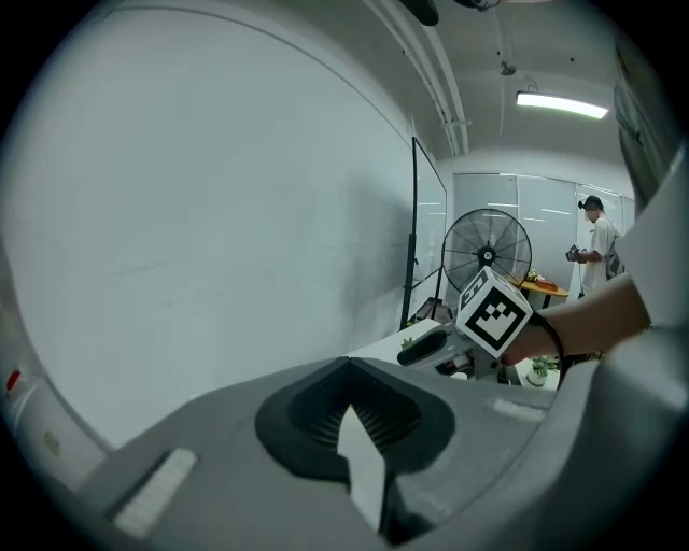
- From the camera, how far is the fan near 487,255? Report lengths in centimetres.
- 106.3 cm.
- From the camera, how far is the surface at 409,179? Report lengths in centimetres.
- 141.3 cm.
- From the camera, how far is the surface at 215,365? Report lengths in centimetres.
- 44.3 cm.
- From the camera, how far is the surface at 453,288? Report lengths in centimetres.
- 255.9 cm.
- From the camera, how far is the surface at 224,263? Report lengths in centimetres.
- 44.7 cm.
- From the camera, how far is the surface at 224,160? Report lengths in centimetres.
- 37.5 cm.
